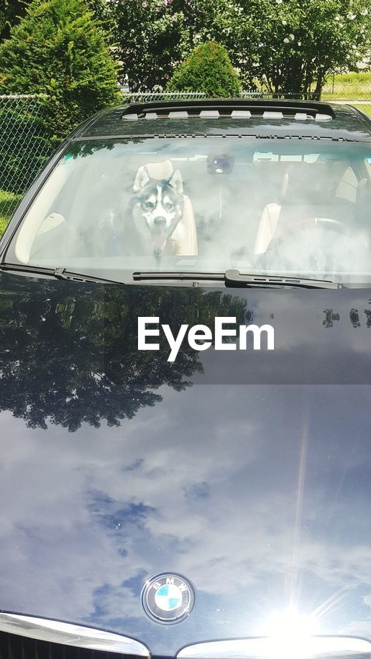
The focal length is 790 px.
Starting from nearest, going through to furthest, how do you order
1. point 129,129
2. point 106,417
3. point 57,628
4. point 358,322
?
1. point 57,628
2. point 106,417
3. point 358,322
4. point 129,129

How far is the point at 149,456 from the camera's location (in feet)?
6.28

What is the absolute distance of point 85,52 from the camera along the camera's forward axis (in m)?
9.47

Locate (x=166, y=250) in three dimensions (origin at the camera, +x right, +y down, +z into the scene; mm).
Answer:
(-76, -314, 3117)

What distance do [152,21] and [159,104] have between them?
15374mm

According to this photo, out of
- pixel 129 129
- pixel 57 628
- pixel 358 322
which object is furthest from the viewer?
pixel 129 129

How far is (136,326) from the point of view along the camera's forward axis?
256 cm

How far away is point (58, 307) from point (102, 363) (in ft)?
1.46

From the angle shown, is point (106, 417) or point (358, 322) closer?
point (106, 417)

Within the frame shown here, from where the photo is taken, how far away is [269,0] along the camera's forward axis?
1592 centimetres

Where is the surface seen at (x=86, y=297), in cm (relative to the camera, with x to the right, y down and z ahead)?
(-35, -11, 279)

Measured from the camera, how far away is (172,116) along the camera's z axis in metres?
3.76

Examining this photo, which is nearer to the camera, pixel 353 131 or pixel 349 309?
pixel 349 309

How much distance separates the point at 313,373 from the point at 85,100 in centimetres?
817

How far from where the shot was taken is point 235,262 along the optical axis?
9.80 feet

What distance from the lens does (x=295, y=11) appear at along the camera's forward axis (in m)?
15.5

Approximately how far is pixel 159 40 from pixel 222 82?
17.2ft

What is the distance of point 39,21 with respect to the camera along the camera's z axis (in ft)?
31.5

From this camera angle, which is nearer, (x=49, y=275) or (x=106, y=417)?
(x=106, y=417)

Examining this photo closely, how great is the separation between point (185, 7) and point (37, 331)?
17366 mm

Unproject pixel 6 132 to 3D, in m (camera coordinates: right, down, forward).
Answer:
(-2.18, -2.40, 9.58)

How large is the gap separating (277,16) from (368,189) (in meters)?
13.6

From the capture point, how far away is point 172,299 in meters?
2.72
